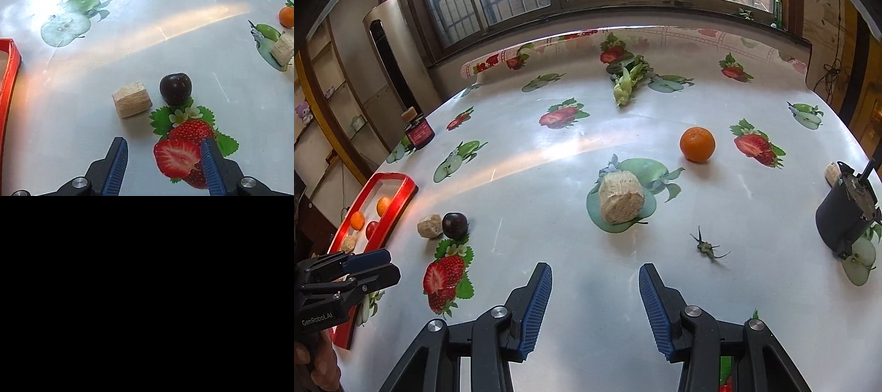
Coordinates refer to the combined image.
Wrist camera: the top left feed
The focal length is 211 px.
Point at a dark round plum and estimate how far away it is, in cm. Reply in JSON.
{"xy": [175, 88], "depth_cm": 17.2}
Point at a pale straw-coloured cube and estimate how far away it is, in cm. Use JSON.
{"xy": [131, 100], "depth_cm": 15.9}
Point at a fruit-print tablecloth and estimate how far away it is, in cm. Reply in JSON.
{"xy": [140, 28], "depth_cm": 23.0}
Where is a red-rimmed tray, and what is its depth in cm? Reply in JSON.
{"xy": [4, 103], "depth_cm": 13.6}
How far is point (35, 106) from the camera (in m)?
0.161
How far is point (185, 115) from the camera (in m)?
0.183
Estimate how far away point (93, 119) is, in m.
0.166
